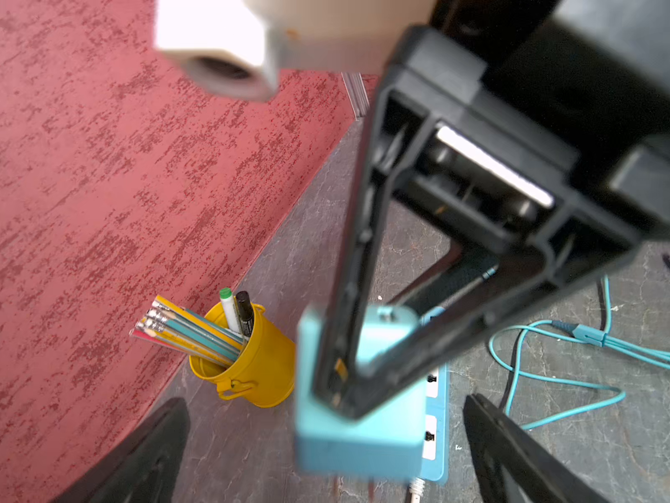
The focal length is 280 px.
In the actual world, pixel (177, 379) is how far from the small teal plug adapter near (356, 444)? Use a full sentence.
Going straight from pixel (177, 379) to the small teal plug adapter near (356, 444) covers 19.2 inches.
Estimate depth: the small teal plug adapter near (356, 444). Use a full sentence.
The small teal plug adapter near (356, 444) is at a depth of 3.2 inches.
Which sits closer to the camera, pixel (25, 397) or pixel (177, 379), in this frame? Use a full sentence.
From the camera's viewpoint, the closer of pixel (25, 397) and pixel (177, 379) is pixel (25, 397).
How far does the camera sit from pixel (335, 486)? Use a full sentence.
Pixel (335, 486) is at a depth of 11.7 inches.
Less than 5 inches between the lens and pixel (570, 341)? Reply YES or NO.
NO.
